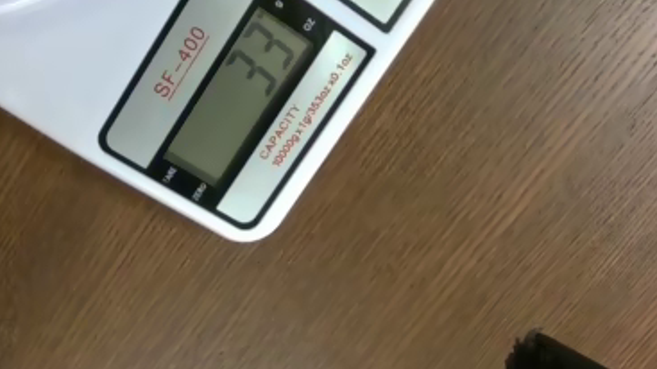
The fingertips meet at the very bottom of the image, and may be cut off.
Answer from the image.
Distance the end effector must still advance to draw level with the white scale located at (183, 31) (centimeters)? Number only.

9.3

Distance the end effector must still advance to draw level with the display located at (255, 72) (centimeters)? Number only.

9.3

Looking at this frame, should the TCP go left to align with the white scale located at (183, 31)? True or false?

true

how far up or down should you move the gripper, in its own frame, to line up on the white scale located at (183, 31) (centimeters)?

3.1 up

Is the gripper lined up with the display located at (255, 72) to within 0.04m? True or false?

true

